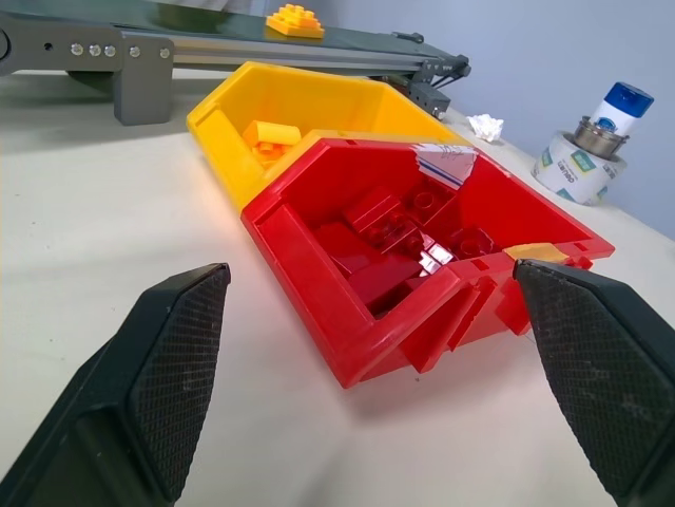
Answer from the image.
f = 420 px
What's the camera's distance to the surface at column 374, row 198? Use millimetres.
Approximately 259 millimetres

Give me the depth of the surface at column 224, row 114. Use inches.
Approximately 11.5 inches

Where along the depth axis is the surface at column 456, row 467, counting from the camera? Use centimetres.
Approximately 18.2 centimetres

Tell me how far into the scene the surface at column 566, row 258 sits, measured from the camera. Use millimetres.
Approximately 210 millimetres

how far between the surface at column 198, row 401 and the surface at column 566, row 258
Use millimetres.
Approximately 196 millimetres

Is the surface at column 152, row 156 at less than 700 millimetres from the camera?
Yes

